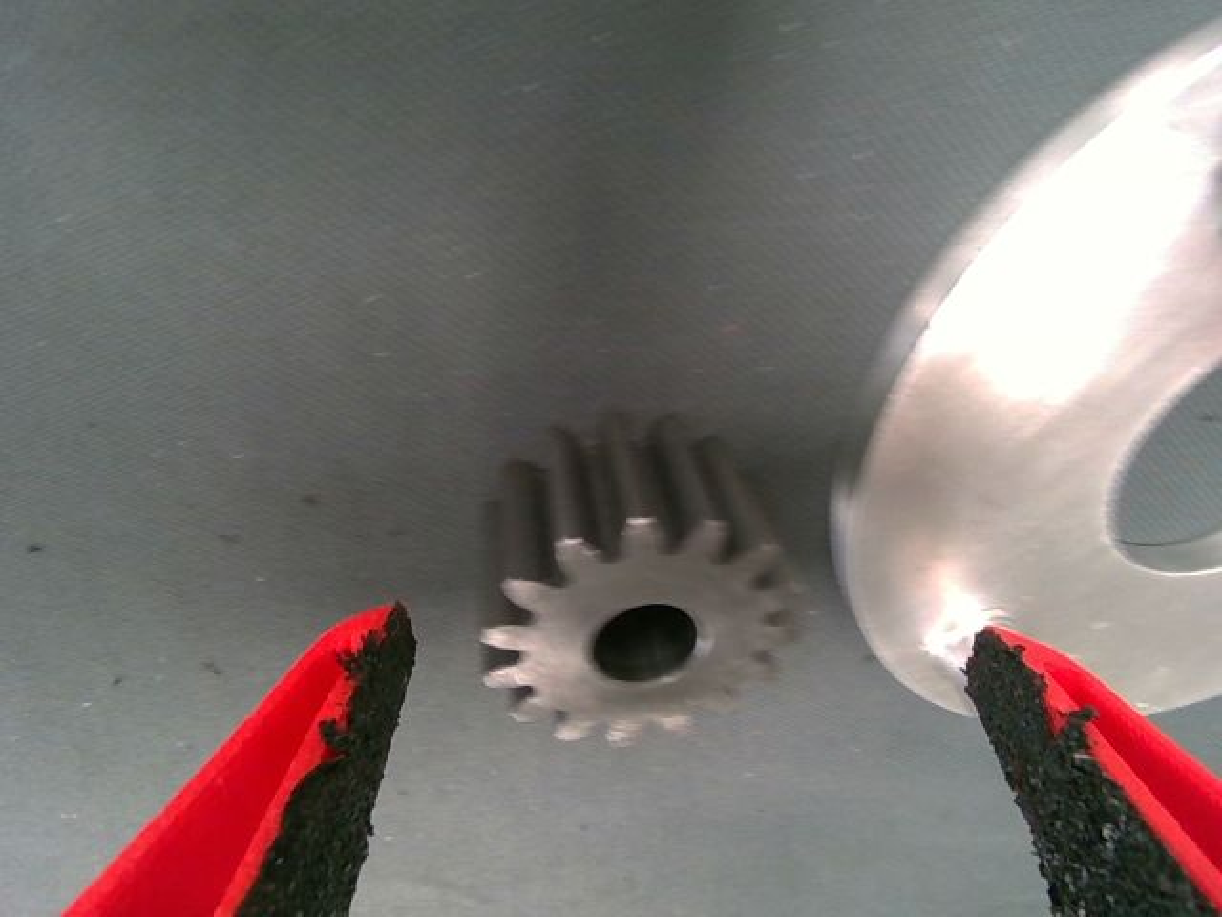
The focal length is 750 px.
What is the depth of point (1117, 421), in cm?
11.0
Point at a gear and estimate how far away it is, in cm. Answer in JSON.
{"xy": [652, 593], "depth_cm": 9.1}
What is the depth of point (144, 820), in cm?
14.1
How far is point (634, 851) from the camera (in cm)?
17.3
